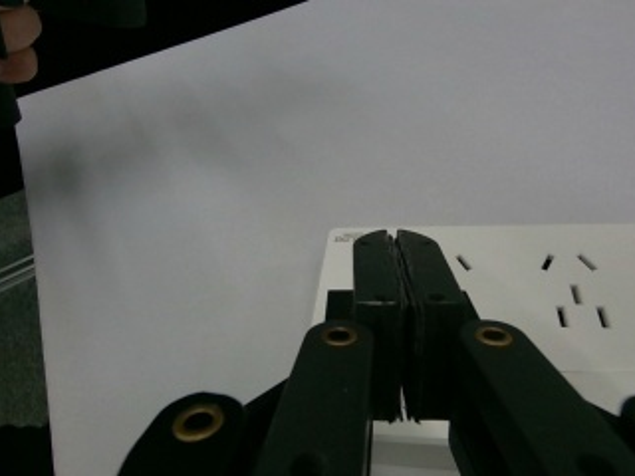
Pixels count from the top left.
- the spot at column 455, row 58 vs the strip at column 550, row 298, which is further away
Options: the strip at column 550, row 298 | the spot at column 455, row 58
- the spot at column 455, row 58
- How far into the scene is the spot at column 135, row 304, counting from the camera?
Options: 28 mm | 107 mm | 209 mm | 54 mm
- 209 mm
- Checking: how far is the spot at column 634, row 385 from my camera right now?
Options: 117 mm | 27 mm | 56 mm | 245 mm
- 117 mm
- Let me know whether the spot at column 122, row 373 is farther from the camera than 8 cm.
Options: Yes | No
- Yes
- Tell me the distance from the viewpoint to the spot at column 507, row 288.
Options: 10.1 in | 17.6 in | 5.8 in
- 5.8 in
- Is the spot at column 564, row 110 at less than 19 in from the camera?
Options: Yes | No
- Yes
